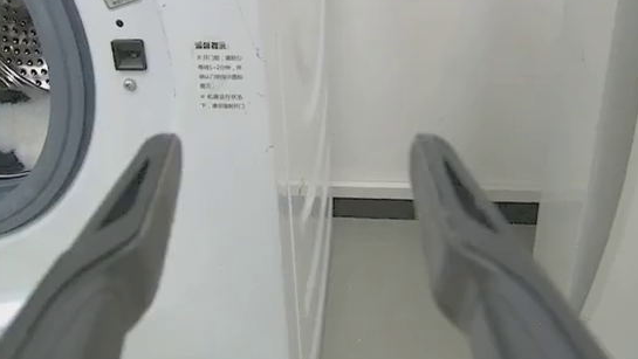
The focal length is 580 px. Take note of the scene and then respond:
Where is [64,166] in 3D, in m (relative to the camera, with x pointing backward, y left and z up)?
(-0.437, 0.197, 0.010)

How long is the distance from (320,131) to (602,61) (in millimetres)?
336

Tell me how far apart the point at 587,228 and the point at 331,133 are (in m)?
0.44

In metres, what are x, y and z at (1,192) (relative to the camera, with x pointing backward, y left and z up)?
(-0.525, 0.296, -0.012)

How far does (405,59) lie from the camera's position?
88.5cm

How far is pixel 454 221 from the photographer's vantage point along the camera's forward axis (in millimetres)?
95

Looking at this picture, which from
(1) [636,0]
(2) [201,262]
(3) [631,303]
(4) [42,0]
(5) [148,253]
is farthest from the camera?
(3) [631,303]

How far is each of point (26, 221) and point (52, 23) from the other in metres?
0.18

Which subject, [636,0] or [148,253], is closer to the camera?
[148,253]

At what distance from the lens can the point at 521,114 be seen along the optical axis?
0.91 m

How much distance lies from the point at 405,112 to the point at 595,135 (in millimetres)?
381

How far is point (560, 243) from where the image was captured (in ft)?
2.37

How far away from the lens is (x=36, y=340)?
7.1 centimetres

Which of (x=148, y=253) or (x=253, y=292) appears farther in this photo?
(x=253, y=292)

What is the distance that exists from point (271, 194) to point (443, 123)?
0.58 m

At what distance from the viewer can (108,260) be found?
0.274ft

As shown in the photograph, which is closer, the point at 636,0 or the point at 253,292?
the point at 253,292

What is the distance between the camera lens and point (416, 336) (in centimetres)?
82.0

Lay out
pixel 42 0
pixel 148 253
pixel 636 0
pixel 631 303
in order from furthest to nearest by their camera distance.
pixel 631 303 → pixel 636 0 → pixel 42 0 → pixel 148 253

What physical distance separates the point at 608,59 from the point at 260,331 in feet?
1.30

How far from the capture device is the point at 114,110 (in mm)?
408

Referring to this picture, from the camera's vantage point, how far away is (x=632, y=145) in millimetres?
574

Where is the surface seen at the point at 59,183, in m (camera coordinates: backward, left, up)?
(-0.446, 0.205, -0.003)
